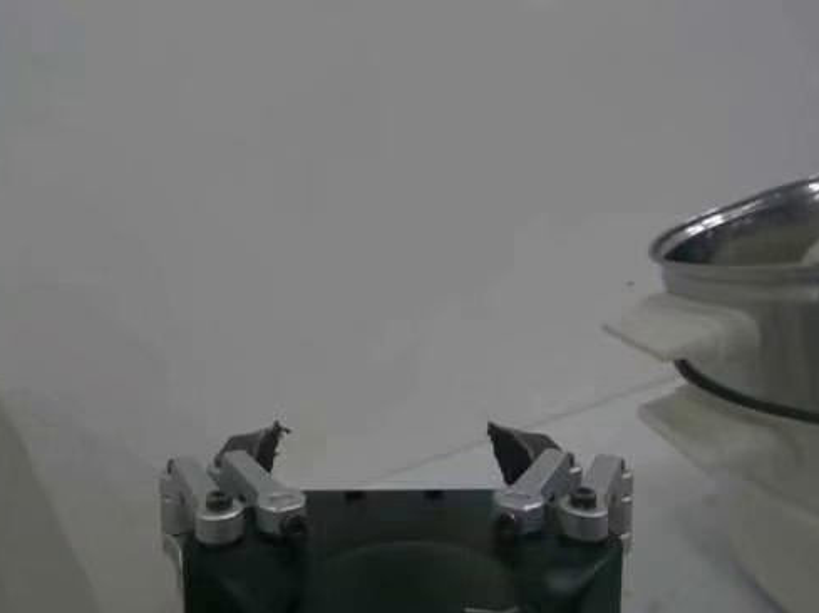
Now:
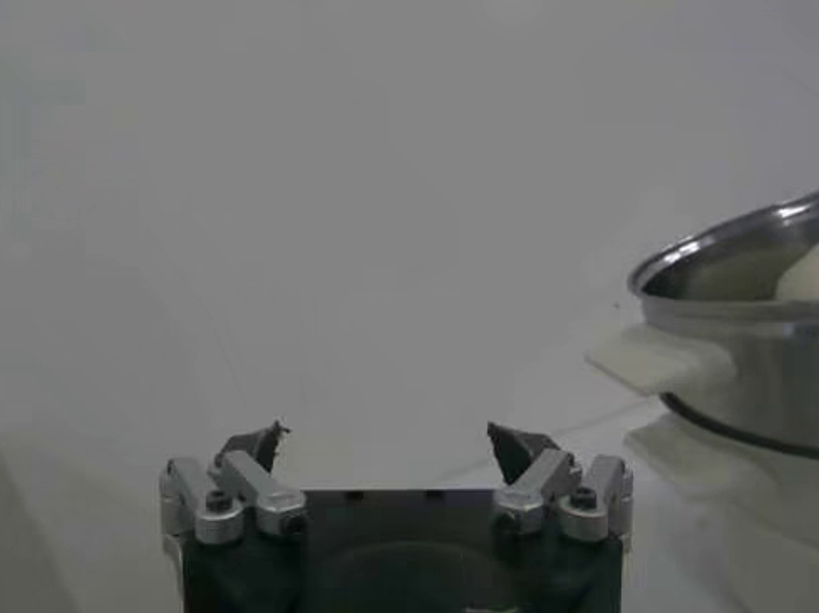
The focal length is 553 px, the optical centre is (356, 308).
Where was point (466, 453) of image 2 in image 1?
[472, 427]
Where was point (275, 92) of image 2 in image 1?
[291, 54]
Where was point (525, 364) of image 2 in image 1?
[535, 340]
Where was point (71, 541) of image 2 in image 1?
[76, 501]
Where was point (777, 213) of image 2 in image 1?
[807, 188]
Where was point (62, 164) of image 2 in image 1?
[74, 122]
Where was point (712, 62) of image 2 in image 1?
[743, 36]
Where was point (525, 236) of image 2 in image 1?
[540, 211]
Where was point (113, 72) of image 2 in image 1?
[127, 29]
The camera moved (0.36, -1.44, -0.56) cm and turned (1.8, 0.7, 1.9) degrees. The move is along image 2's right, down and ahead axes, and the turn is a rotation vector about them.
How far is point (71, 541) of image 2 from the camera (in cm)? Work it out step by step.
Match in image 1: (76, 501)
Lens distortion: small
Without the rotation = (76, 501) rotated by (-1.8, -0.7, -1.9) degrees = (71, 532)
Shift in y = 532 − 541 = -9 px, too small to triangulate
Estimated depth ≈ 67.1 cm
